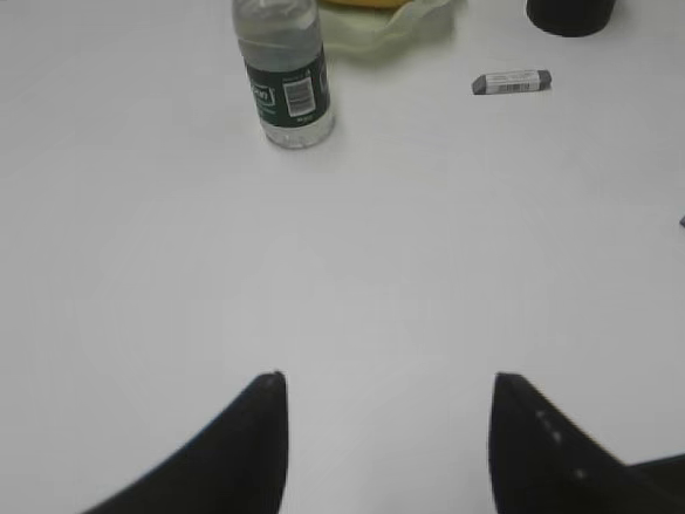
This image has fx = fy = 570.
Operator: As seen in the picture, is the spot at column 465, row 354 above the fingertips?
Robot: Yes.
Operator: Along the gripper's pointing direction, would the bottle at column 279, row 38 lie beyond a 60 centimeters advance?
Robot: no
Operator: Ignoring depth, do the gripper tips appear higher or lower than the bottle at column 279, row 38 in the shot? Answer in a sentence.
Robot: The gripper tips are lower in the shot.
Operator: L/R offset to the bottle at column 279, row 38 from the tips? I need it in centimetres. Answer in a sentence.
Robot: It's 7.0 centimeters to the left.
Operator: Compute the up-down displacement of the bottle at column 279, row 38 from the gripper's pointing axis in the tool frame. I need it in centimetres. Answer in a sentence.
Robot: It's 7.6 centimeters up.
